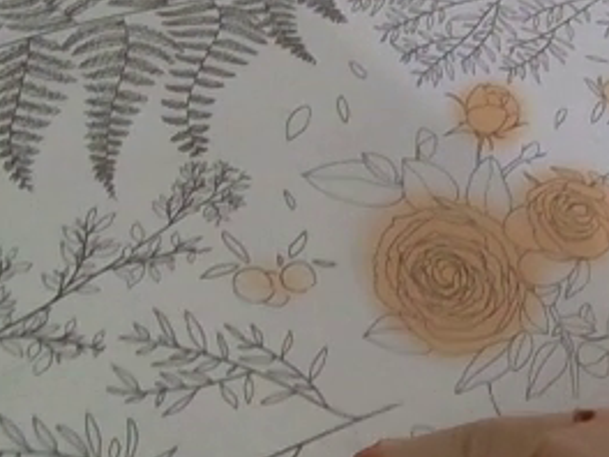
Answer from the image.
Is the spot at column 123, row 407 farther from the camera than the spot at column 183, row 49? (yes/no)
no
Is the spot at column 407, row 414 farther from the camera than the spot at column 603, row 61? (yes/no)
no
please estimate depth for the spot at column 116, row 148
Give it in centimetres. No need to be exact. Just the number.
23
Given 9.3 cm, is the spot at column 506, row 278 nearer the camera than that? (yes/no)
no
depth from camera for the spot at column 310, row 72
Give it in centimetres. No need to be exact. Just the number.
25
